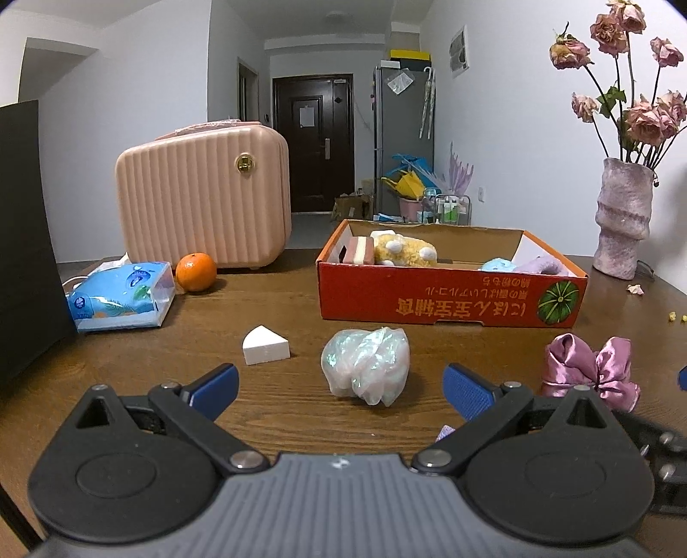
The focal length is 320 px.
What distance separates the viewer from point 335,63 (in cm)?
385.5

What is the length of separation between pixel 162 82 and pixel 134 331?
9.506 feet

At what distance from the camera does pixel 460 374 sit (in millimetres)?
122

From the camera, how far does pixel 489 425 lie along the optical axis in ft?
0.23

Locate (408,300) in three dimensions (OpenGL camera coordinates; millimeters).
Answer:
(73, -15, -349)

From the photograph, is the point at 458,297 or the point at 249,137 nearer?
the point at 458,297

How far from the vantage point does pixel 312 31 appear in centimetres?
334.7

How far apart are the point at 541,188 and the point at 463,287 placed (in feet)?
3.70

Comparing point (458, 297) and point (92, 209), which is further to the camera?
point (92, 209)

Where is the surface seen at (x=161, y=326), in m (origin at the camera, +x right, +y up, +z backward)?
(-0.228, -0.050, -0.360)

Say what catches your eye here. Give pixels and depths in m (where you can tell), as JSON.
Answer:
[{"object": "iridescent mesh puff", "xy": [365, 365]}, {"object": "pink ribbed case", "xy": [202, 198], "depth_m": 0.462}, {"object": "black panel", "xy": [26, 241]}, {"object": "blue tissue pack", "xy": [123, 296], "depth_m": 0.330}, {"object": "red cardboard box", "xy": [451, 298], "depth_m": 0.341}, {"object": "yellow plush", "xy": [404, 249], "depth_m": 0.446}]

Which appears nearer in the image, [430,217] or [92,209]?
[430,217]

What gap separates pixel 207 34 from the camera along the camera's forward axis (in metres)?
1.94

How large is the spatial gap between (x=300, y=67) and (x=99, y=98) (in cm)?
287.7

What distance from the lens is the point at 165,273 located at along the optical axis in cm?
39.9

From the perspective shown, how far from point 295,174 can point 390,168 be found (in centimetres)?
216.9

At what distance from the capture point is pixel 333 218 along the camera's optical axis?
431.6 cm

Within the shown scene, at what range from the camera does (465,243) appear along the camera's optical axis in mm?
536
